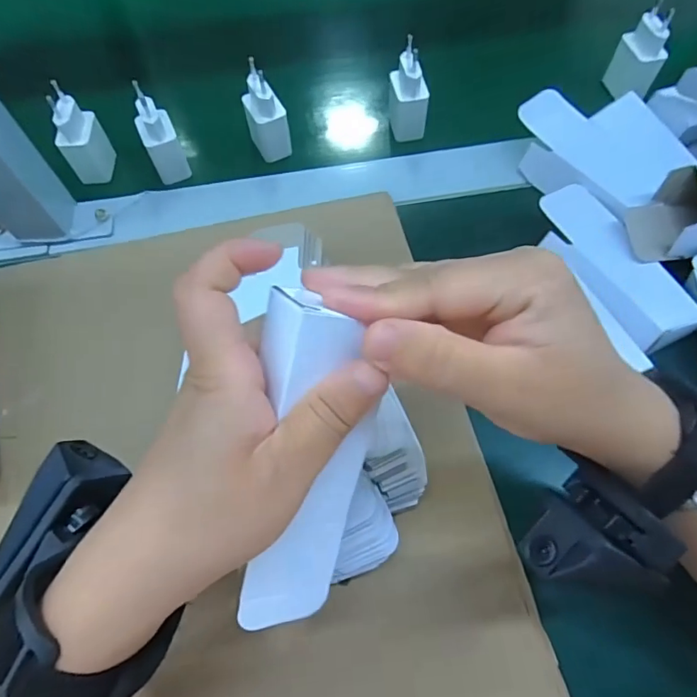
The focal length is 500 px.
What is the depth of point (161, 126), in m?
0.41
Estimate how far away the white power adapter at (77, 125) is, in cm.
42.8
